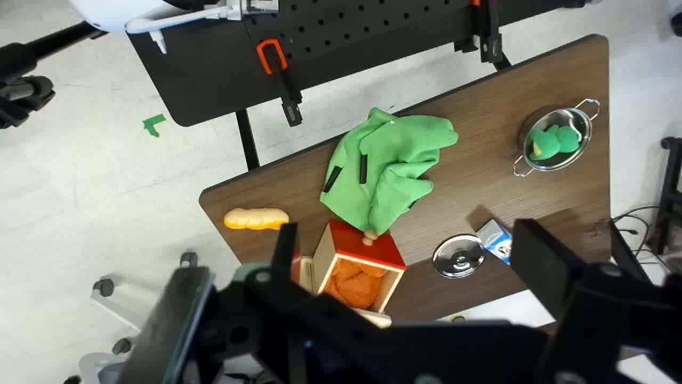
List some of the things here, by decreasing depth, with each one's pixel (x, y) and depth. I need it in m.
green tape piece: [149, 124], 1.262 m
silver pot lid: [458, 256], 0.701 m
blue white box: [495, 238], 0.645 m
orange cloth: [354, 284], 0.633 m
yellow bread toy: [261, 218], 0.609 m
red wooden box: [339, 240], 0.606 m
green cloth: [381, 160], 0.580 m
green plush toy: [546, 144], 0.571 m
metal pot: [574, 117], 0.569 m

